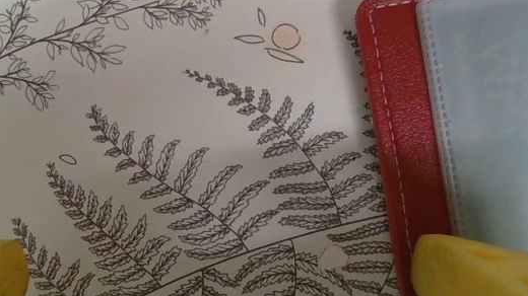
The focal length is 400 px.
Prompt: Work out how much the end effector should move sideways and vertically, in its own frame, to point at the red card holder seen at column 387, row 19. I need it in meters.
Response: It's 0.04 meters right and 0.05 meters up in the gripper's frame.

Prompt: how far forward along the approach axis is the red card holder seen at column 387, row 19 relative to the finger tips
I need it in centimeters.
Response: Estimated 3 centimeters.

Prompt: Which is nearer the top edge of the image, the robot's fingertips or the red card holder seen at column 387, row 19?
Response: The red card holder seen at column 387, row 19 is closer to the top edge than the robot's fingertips.

